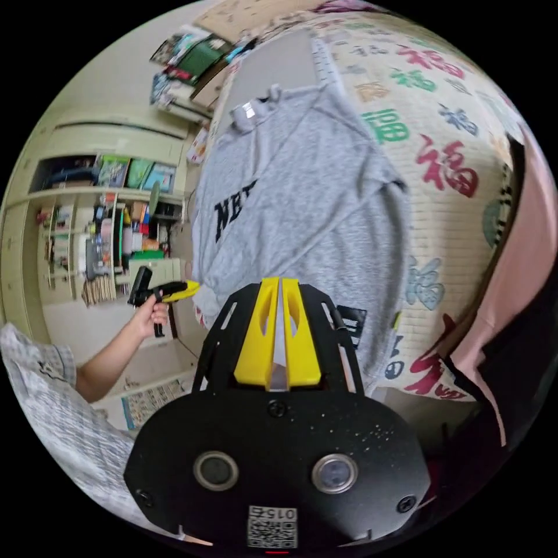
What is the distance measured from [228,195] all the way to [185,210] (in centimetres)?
180.8

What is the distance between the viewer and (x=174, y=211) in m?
1.66

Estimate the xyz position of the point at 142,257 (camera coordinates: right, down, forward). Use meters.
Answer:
(-1.719, -0.323, 1.593)

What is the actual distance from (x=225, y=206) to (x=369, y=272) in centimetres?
40.1

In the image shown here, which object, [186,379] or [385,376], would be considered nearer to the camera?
[385,376]

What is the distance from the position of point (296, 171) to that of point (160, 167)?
2335mm

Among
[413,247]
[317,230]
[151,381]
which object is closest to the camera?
[413,247]

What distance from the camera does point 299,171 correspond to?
0.922 feet

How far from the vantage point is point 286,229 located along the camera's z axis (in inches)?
12.33

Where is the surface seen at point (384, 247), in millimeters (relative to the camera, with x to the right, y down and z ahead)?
(161, -55, 215)

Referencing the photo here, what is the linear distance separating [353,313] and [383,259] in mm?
101

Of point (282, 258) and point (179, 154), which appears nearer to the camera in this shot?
point (282, 258)

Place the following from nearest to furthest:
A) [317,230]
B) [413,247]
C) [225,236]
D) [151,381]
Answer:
[413,247] < [317,230] < [225,236] < [151,381]

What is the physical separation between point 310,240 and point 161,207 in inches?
80.87

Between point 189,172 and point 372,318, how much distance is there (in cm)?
243.4

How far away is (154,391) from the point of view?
1.32 metres

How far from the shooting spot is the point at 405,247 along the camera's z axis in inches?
7.62

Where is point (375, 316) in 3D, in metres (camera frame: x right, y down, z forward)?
(0.154, 0.054, 0.232)

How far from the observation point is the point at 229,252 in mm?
395

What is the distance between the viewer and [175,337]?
2.61 meters

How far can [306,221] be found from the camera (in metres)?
0.29

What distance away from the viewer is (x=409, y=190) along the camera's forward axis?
0.574ft

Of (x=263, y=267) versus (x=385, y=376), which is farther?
(x=263, y=267)
